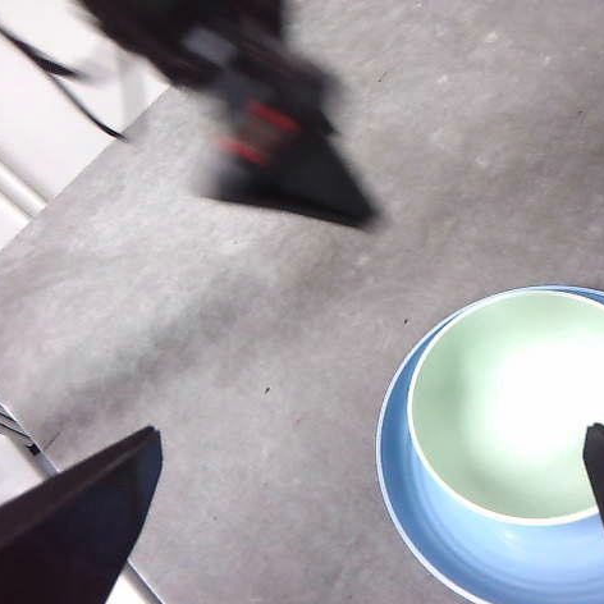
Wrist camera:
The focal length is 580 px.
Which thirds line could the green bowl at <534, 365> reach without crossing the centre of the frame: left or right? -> Right.
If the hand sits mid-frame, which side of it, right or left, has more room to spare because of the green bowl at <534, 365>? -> Left.
